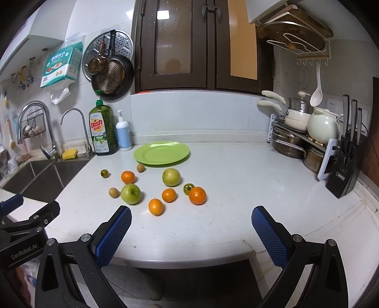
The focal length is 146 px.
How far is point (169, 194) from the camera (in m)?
0.334
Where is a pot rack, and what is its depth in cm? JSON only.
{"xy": [302, 135], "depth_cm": 47.9}
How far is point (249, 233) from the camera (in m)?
0.255
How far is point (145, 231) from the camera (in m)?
0.261
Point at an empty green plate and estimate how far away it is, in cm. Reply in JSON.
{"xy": [161, 152], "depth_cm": 59.3}
